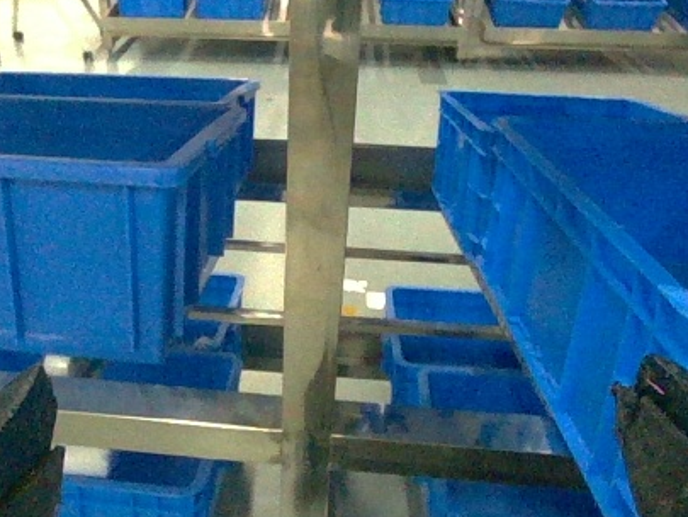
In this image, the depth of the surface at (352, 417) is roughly 53.1 cm.
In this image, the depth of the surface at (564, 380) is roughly 51.3 cm.
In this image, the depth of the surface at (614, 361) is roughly 43.8 cm.
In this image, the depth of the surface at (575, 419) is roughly 49.3 cm.
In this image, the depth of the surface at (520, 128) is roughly 71.6 cm.
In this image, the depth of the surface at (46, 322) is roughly 54.1 cm.
